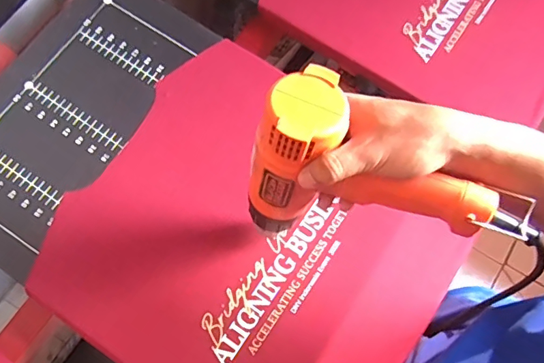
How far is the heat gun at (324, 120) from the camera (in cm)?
39.5
